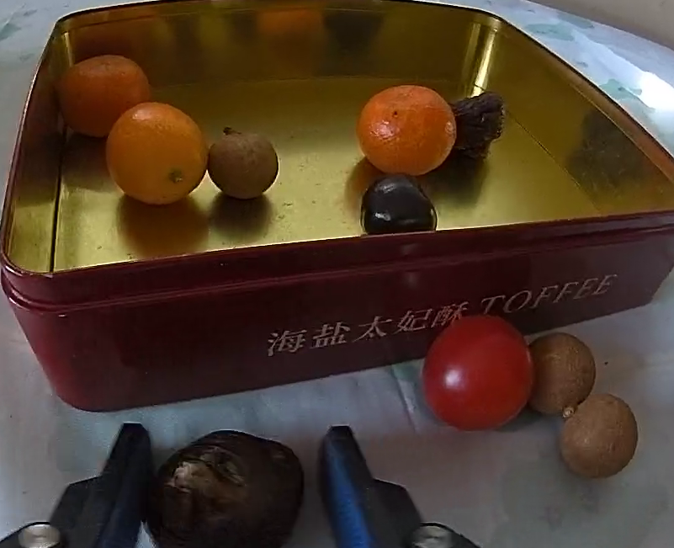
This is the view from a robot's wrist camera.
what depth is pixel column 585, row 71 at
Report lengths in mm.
Around 384 millimeters
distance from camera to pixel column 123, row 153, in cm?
Around 15.9 centimeters
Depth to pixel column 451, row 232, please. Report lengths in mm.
Around 115 millimeters
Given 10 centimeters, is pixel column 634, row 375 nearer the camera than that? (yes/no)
No
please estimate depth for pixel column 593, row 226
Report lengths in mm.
Around 133 millimeters
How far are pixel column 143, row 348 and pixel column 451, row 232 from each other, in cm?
Around 7.4 centimeters
